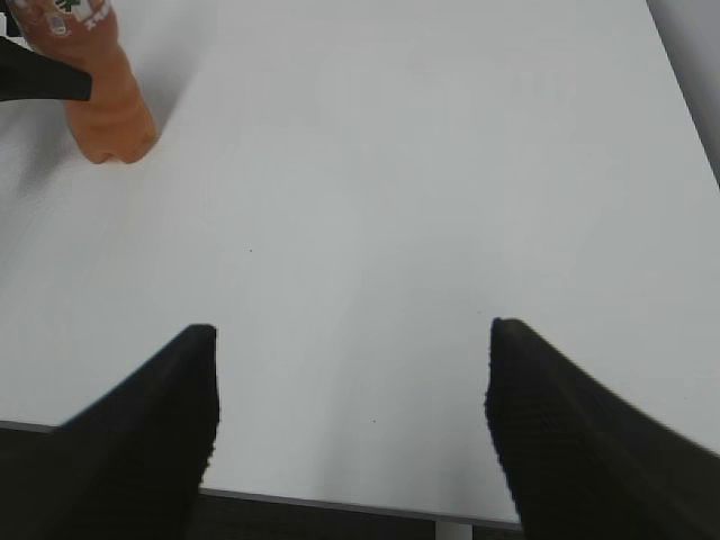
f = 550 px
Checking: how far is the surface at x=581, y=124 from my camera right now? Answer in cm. 52.0 cm
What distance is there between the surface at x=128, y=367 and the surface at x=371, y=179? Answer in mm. 233 mm
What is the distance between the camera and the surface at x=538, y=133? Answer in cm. 50.9 cm
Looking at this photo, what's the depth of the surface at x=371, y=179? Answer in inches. 18.2 in
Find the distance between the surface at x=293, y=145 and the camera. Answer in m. 0.480 m
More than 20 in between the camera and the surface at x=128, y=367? nope
